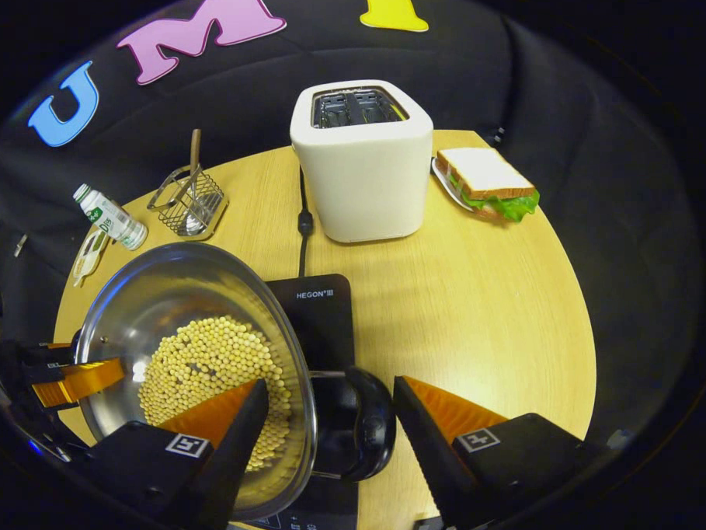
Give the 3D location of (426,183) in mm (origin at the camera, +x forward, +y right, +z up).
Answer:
(219, 70, 87)

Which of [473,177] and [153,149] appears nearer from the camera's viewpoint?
[473,177]

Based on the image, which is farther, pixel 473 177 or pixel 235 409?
pixel 473 177

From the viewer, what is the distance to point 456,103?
50.0 centimetres

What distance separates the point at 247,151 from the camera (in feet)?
1.819

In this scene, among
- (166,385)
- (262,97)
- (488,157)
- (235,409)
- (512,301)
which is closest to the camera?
(235,409)

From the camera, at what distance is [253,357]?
0.187 metres

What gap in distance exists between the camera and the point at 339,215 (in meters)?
0.246

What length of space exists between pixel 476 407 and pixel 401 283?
17.9 cm

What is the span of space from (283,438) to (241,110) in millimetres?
680

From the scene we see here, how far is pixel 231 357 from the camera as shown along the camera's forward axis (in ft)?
0.617

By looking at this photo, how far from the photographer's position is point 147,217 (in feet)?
1.405

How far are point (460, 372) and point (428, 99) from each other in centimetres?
66.5

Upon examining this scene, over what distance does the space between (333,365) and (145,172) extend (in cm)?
77.6

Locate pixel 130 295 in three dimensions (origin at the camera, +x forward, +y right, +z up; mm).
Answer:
(177, -224, -32)

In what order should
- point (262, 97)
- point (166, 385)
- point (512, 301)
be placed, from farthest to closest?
point (262, 97) > point (512, 301) > point (166, 385)

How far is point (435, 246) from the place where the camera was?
11.02 inches

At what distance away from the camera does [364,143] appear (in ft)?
0.546

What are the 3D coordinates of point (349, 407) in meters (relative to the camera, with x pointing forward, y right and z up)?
(0.165, 0.000, -0.124)

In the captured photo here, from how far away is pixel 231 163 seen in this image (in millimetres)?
469

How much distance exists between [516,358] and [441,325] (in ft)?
0.313

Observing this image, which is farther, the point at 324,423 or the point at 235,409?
the point at 324,423

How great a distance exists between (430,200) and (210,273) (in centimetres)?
28.0
